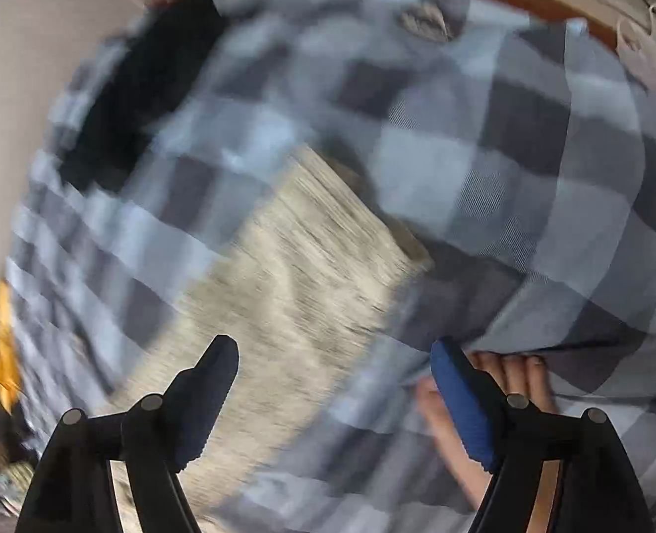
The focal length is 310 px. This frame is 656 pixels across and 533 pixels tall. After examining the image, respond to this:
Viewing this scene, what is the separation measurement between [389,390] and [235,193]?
17.5 cm

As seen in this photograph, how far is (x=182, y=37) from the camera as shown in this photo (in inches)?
10.40

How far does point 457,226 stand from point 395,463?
154 millimetres

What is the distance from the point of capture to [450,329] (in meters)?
0.164

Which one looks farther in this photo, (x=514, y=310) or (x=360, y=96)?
(x=360, y=96)

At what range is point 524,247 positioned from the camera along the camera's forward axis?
0.495ft

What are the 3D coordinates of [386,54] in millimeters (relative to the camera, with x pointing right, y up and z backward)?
(45, 167, -196)

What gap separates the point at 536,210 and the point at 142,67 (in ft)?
1.428

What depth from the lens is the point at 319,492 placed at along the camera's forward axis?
6.87 inches

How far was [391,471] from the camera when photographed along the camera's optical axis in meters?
0.163

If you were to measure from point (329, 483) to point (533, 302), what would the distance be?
175 mm

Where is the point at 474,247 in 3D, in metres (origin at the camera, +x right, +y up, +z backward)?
(0.085, 0.011, -0.164)

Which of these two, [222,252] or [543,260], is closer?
[543,260]

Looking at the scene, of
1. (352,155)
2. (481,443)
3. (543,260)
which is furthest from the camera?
(352,155)

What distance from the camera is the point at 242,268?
209 mm

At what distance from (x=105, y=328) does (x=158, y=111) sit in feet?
0.859

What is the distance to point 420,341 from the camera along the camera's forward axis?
6.67 inches

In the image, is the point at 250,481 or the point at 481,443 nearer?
the point at 481,443

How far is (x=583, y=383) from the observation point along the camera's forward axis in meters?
0.125

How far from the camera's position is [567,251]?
13.8 centimetres

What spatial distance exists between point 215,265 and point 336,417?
13.7cm

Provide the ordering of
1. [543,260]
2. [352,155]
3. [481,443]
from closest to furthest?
[481,443]
[543,260]
[352,155]

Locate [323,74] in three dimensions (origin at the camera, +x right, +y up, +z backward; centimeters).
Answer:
(-0.4, 15.6, -21.3)
